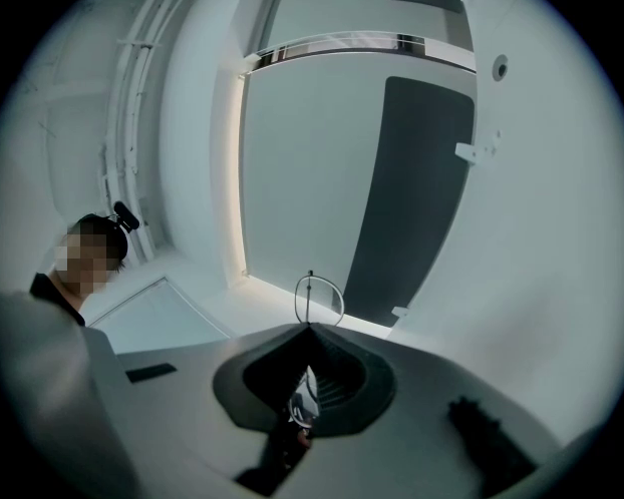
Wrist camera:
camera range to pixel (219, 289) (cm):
95.1
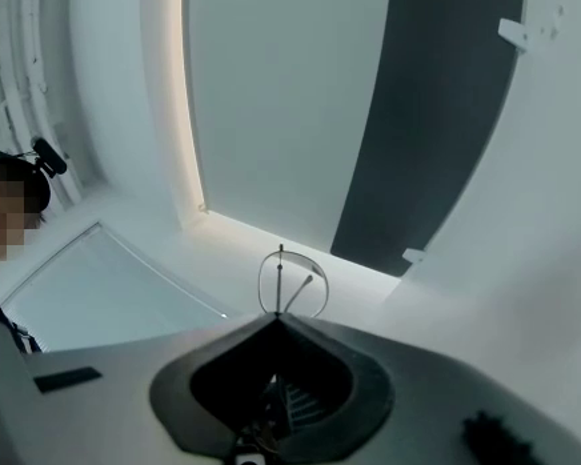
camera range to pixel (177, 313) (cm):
70.2
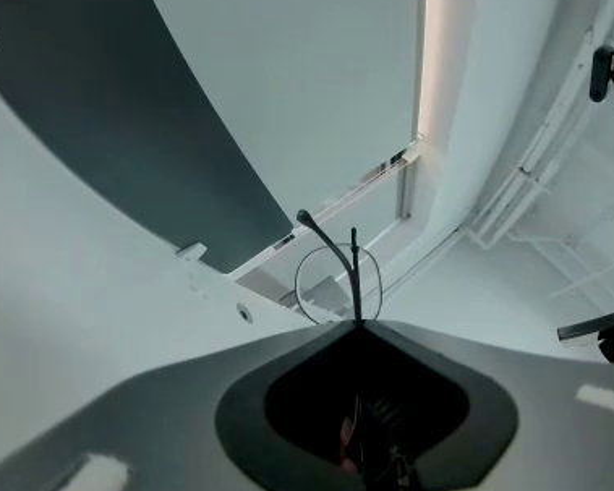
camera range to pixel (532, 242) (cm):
210.8
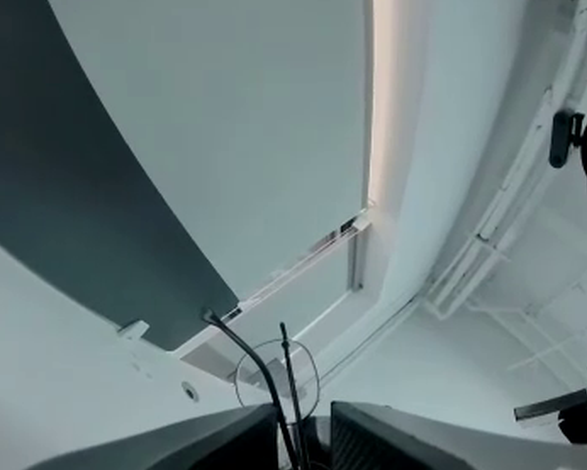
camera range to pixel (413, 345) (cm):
234.2
